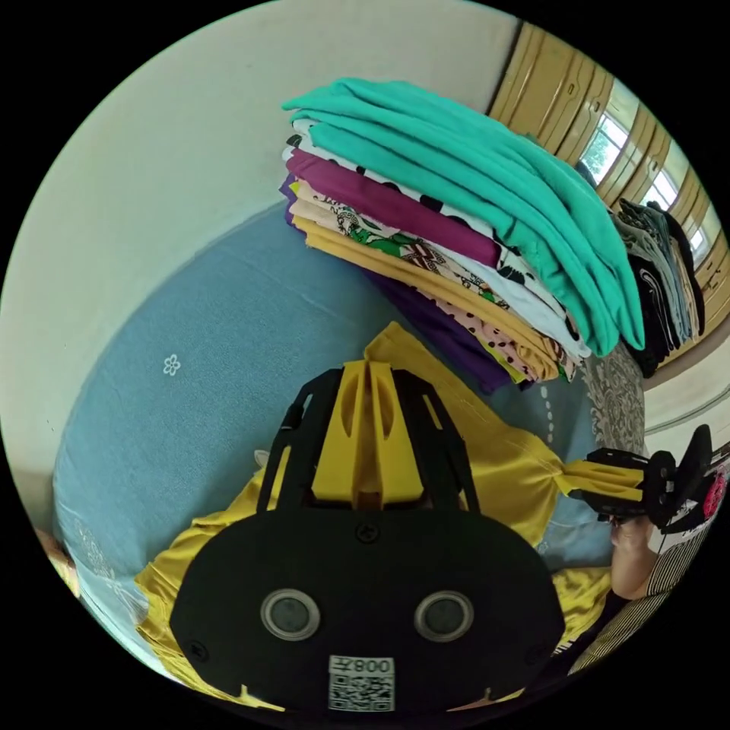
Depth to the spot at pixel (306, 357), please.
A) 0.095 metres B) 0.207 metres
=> B
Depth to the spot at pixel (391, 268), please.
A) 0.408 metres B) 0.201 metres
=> B
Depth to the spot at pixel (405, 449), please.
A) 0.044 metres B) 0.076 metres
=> B
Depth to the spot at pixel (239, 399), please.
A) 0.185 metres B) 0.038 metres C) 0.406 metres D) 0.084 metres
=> A
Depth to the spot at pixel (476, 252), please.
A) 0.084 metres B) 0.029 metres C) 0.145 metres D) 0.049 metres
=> C
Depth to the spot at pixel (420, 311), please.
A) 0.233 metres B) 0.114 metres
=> A
